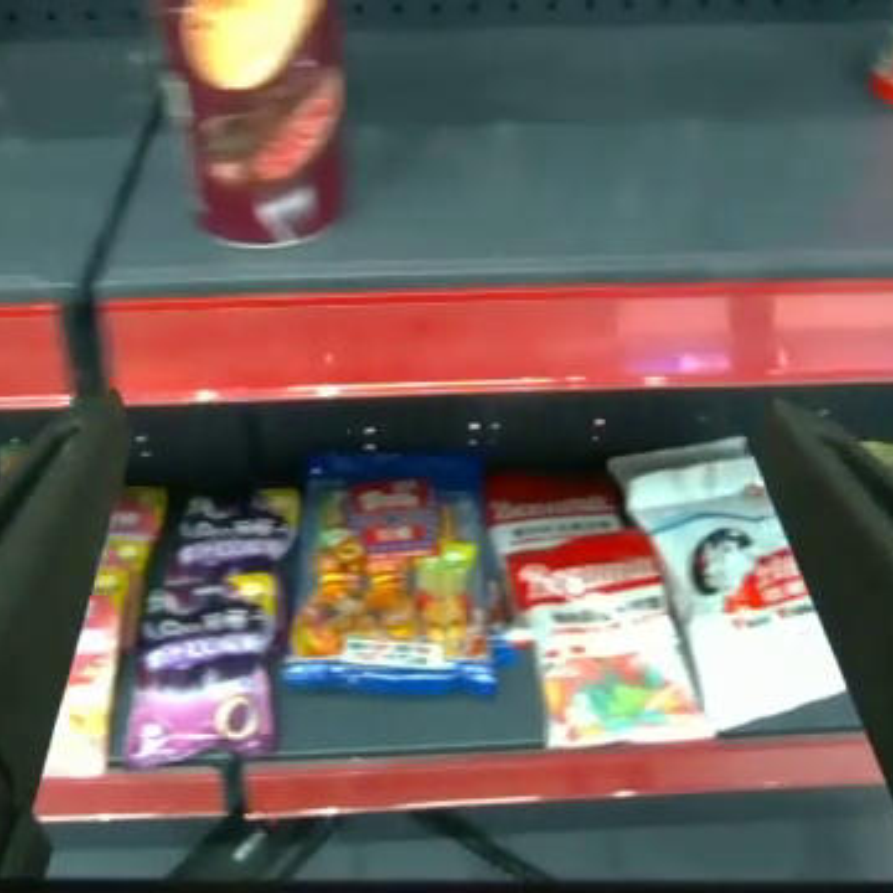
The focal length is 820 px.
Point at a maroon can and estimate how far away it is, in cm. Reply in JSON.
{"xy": [251, 48], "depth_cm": 27.0}
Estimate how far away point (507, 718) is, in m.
0.605
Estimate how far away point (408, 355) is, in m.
0.306
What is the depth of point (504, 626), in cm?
64.7
